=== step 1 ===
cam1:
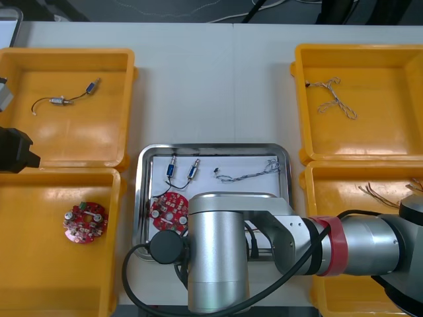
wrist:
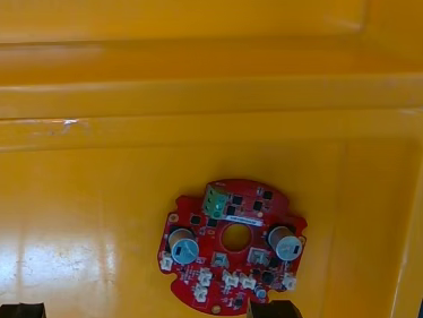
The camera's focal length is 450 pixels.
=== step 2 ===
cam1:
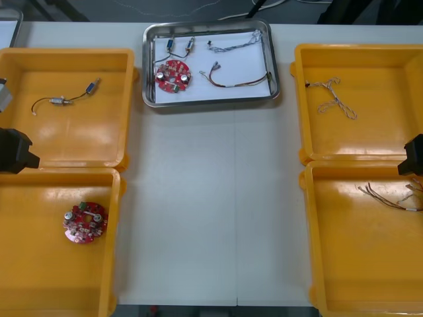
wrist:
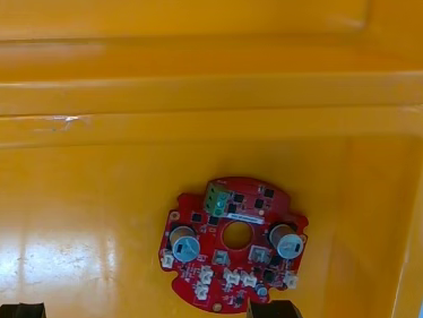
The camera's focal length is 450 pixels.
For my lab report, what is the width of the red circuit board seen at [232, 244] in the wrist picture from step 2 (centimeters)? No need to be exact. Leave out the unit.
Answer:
9
